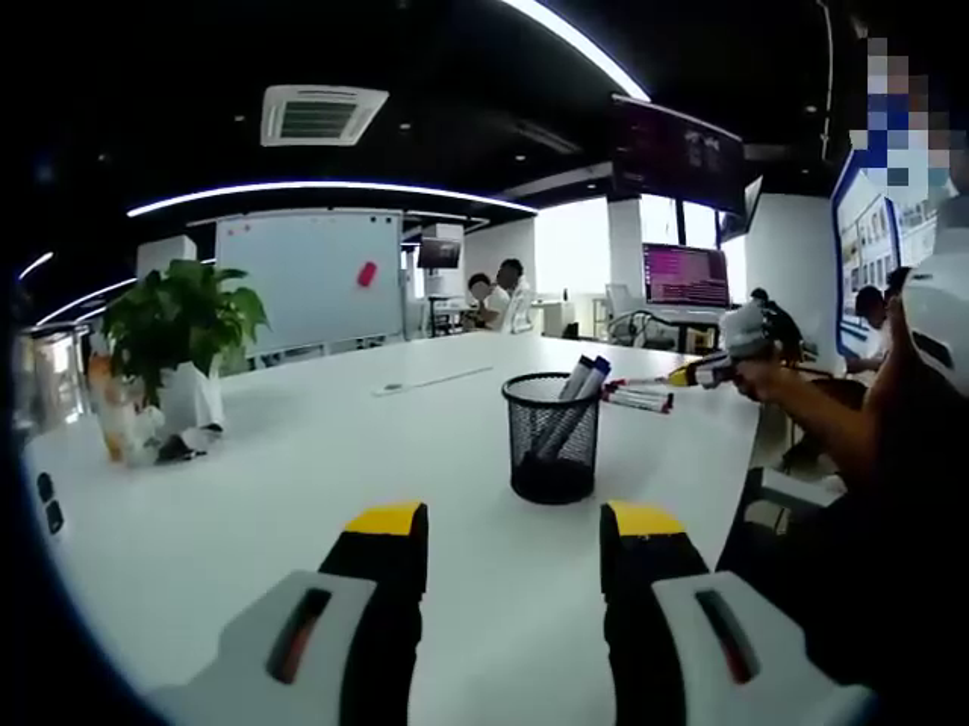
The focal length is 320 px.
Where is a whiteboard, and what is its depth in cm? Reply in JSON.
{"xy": [305, 260], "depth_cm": 112.4}
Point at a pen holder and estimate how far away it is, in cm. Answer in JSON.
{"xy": [553, 431], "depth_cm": 24.8}
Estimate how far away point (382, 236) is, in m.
1.344
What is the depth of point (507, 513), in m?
0.257
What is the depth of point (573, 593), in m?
0.167
